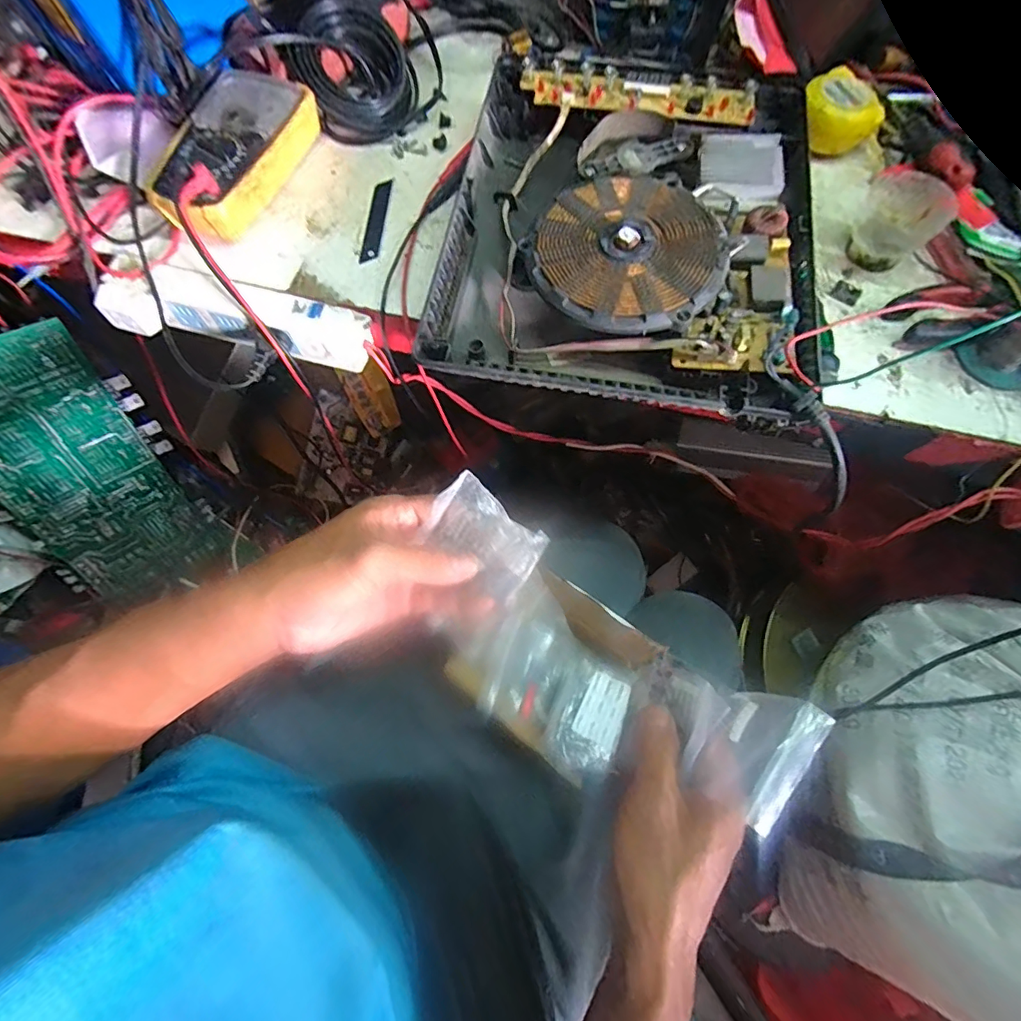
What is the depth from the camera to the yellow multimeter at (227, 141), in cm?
43.4
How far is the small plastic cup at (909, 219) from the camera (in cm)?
39.7
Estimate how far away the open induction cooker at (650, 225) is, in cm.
39.6
